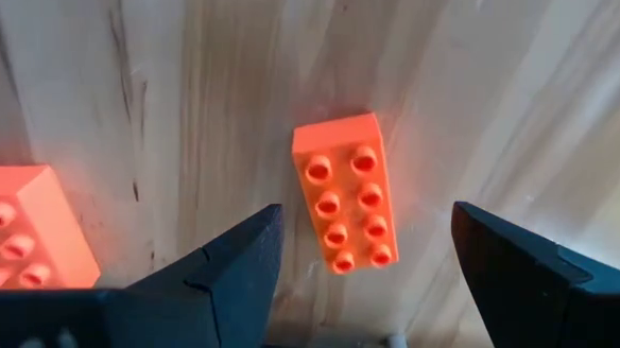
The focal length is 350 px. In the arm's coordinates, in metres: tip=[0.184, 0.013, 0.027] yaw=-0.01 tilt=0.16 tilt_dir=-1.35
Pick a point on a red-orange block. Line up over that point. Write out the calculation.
Red-orange block: at (343, 191)
Where the gripper would land: (369, 197)
Error right in the image ≈ -0.008 m
Error up in the image ≈ 0.001 m
Image right, in the arm's axes = (cos(yaw), sin(yaw)) = (cos(-0.01), sin(-0.01)) = (1.000, -0.010)
Image up, in the arm's axes = (-sin(yaw), cos(yaw)) = (0.010, 1.000)
Move = error right × image right + error up × image up = -0.008 × (1.000, -0.010) + 0.001 × (0.010, 1.000) = (-0.008, 0.001) m
Goal = tip + move = (0.184, 0.013) + (-0.008, 0.001) = (0.176, 0.014) m
Length of the move = √((-0.008)² + 0.001²) = 0.008 m
Already lined up (within 0.02 m)? 0.008 < 0.02, so yes
